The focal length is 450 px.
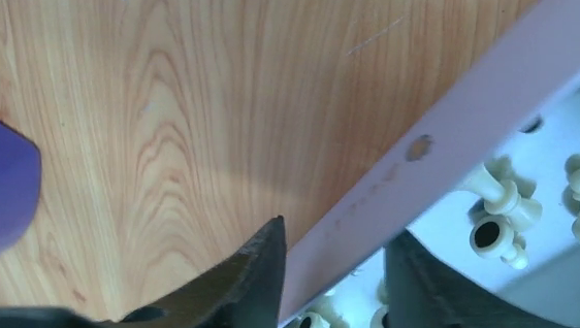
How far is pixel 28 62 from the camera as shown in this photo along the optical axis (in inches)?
7.17

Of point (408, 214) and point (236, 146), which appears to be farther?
point (236, 146)

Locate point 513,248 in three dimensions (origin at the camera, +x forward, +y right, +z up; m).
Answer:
(0.145, 0.077, -0.029)

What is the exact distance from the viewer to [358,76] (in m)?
0.145

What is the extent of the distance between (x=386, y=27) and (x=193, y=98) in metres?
0.075

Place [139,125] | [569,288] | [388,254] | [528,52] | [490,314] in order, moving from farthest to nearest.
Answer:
[139,125], [569,288], [388,254], [528,52], [490,314]

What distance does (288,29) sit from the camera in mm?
143

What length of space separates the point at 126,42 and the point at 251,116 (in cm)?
5.0

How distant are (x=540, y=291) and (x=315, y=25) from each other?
0.128 meters

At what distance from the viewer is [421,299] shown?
0.082 m

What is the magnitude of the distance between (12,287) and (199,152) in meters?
0.183

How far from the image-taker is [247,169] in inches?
7.10

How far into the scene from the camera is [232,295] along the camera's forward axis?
0.084 metres

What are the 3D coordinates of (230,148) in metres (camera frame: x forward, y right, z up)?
(0.176, -0.022, 0.006)

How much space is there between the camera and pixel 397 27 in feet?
0.433

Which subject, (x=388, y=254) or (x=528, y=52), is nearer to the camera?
(x=528, y=52)

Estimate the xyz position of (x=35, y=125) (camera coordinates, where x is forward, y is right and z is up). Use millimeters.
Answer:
(200, -106, 16)

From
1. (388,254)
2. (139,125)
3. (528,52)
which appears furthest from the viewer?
(139,125)

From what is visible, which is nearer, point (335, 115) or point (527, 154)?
point (527, 154)

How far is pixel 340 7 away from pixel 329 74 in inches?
0.87

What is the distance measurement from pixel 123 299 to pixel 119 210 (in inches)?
2.78

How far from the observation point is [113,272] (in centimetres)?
24.7

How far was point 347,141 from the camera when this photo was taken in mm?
159
